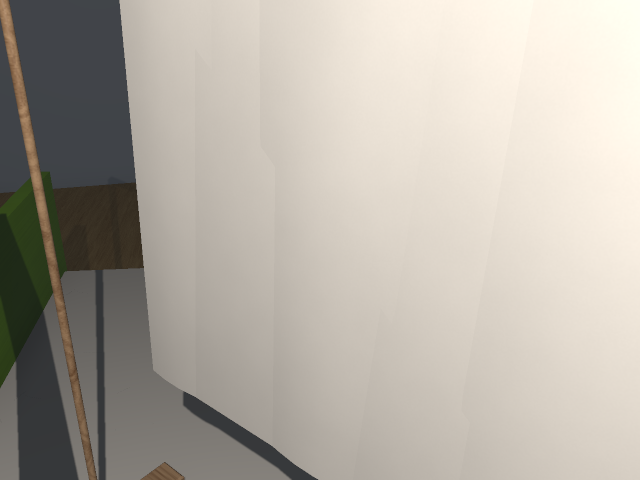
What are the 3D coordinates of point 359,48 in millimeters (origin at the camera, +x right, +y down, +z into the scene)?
(13, -61, 180)

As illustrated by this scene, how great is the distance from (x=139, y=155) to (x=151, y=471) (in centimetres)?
39.4

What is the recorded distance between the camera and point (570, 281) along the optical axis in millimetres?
160

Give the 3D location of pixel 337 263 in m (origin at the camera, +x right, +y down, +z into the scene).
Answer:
(0.007, 0.009, 0.213)

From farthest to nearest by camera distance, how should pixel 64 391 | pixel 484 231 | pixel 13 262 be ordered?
1. pixel 13 262
2. pixel 64 391
3. pixel 484 231

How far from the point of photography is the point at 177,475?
1.794 feet

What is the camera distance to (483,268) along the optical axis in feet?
0.580

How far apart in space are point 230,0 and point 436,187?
4.12 inches

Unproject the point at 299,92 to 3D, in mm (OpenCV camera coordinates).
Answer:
(-7, -52, 201)

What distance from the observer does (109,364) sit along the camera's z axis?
0.718 m

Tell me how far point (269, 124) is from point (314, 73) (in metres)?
0.030

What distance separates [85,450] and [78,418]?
0.033m

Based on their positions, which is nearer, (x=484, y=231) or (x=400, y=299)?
(x=484, y=231)

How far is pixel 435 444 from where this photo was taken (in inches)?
8.31

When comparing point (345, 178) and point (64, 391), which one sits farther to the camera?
point (64, 391)

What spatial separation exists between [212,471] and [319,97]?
479 mm

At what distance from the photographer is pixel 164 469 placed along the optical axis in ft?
1.814

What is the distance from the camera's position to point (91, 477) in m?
0.471

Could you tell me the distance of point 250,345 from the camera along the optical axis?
263 millimetres

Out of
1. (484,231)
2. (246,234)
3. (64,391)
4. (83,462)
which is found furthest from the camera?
(64,391)

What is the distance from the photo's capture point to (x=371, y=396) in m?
0.224

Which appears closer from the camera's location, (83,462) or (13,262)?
(83,462)

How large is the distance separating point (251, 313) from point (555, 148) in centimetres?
15.2
